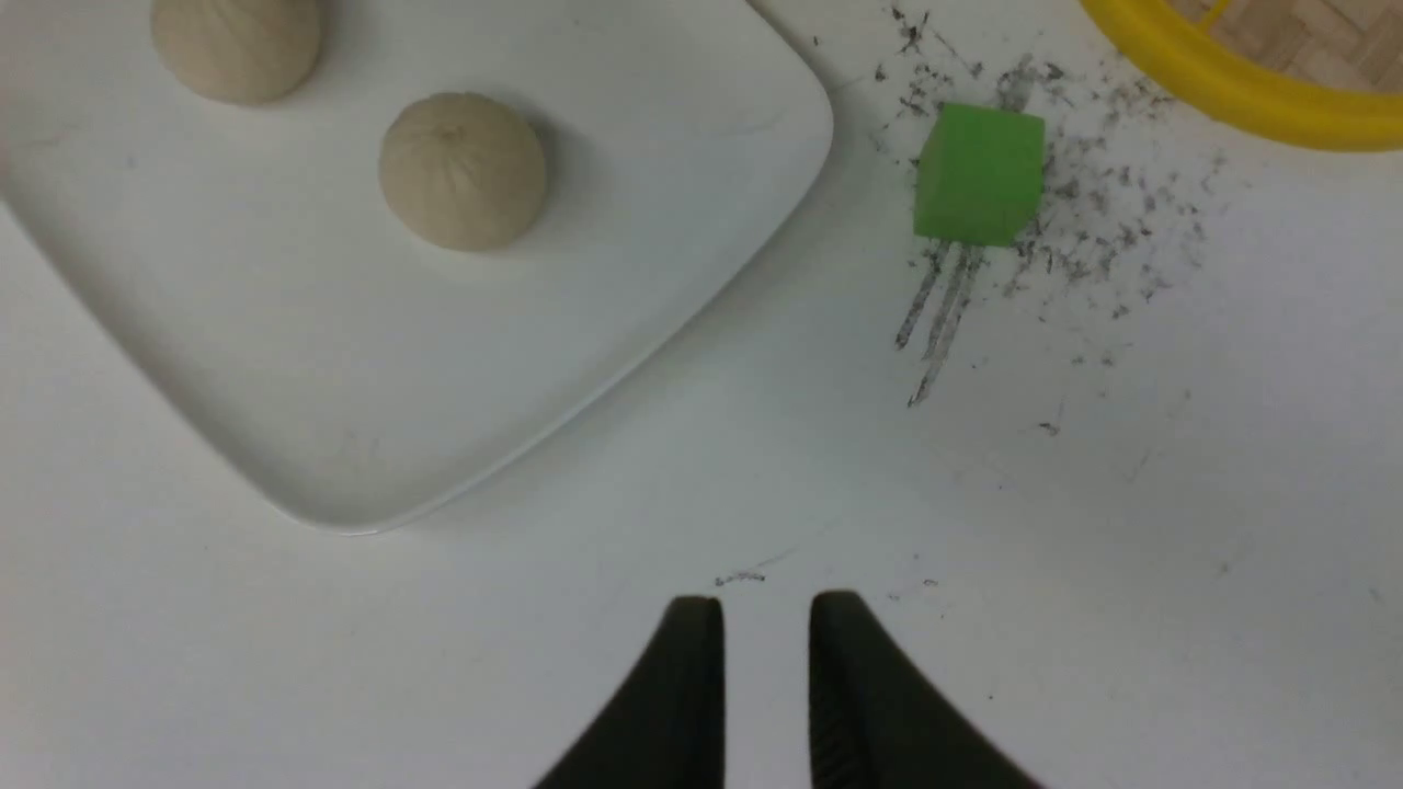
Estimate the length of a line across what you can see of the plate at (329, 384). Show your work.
Real span: about 22.8 cm
Edges: (53, 265), (743, 265)
Apparent span = 743 - 53 = 690 px
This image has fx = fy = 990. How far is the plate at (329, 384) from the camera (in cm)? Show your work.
Distance from the camera = focal length * real span / apparent span = 990 * 22.8 / 690 = 32.7 cm
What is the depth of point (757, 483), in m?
0.332
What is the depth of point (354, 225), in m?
0.342
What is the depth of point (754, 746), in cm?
30.8
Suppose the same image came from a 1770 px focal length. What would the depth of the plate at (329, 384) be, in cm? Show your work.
Distance from the camera = focal length * real span / apparent span = 1770 * 22.8 / 690 = 58.5 cm
